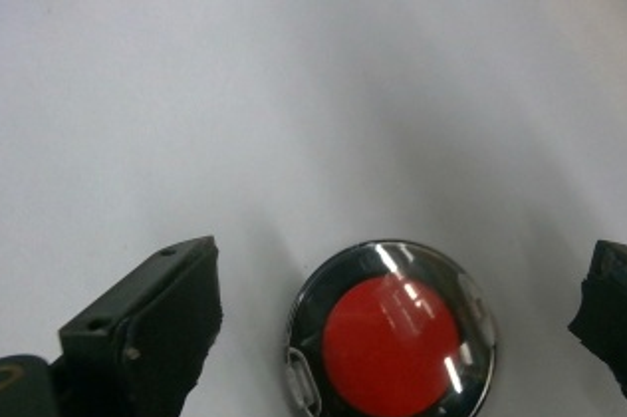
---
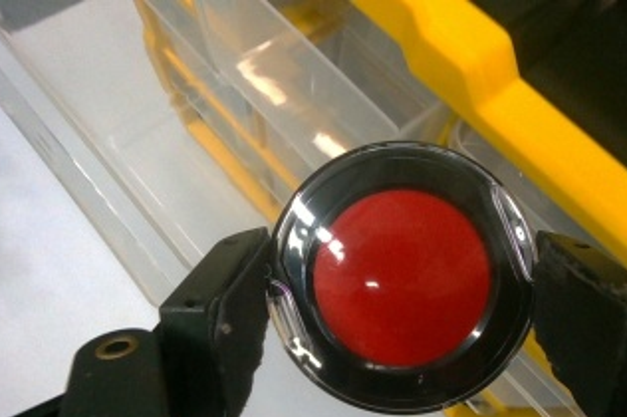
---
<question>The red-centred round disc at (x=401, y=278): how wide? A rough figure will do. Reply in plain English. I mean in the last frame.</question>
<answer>About 0.03 m across.</answer>
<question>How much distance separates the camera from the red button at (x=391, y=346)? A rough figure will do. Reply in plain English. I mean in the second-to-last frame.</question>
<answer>0.13 m.</answer>
